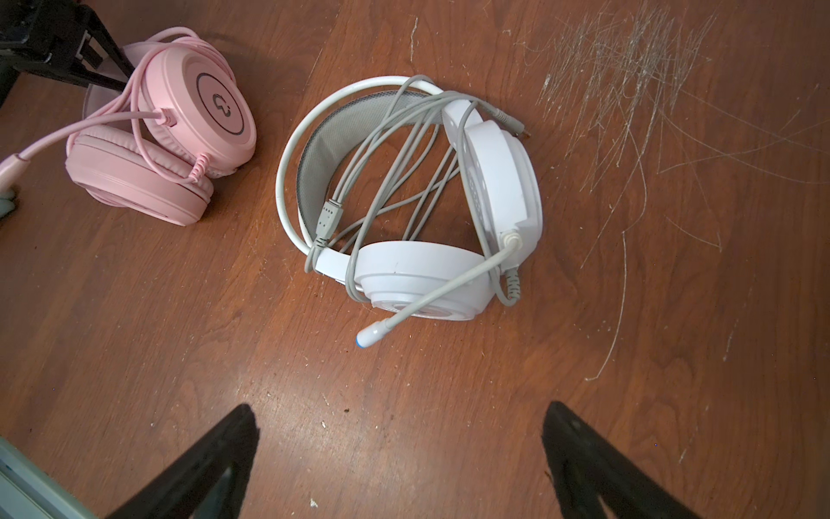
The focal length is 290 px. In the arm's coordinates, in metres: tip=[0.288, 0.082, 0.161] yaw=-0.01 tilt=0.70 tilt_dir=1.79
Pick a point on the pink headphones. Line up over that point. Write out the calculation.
Pink headphones: pixel (180, 92)
Going straight down, the gripper lands at: (429, 357)
Offset right in the picture ≈ -0.189 m
Offset up in the picture ≈ 0.198 m
Picture right, in the arm's axes = (cos(yaw), sin(yaw)) = (cos(-0.01), sin(-0.01)) = (1.000, -0.010)
Picture up, in the arm's axes = (-sin(yaw), cos(yaw)) = (0.010, 1.000)
Move = offset right * picture right + offset up * picture up = -0.189 * (1.000, -0.010) + 0.198 * (0.010, 1.000) = (-0.187, 0.200) m
New position = tip + move = (0.288, 0.082) + (-0.187, 0.200) = (0.101, 0.282) m
Length of the move = sqrt((-0.187)^2 + 0.200^2) = 0.274 m
Already lined up (within 0.02 m)? 0.274 >= 0.02, so no
